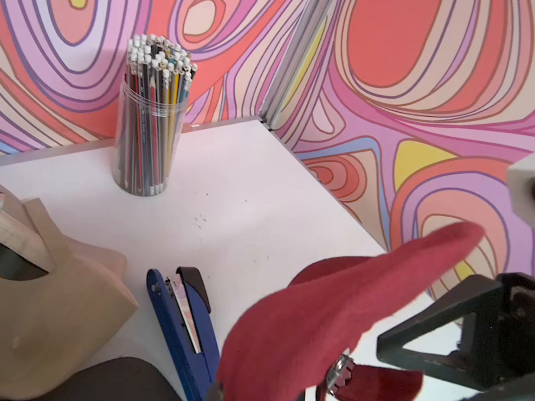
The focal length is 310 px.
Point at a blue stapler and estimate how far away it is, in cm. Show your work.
Position in the image: (177, 294)
Edges: (167, 343), (212, 328)
Span in pixels = sqrt((212 - 167)**2 + (343 - 328)**2) = 47 px
Real span ~ 5.2 cm
Depth = focal length * real span / span in pixels = 310 * 5.2 / 47 = 34.3 cm
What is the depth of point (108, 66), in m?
0.47
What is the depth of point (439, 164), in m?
0.56
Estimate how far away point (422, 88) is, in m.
0.55
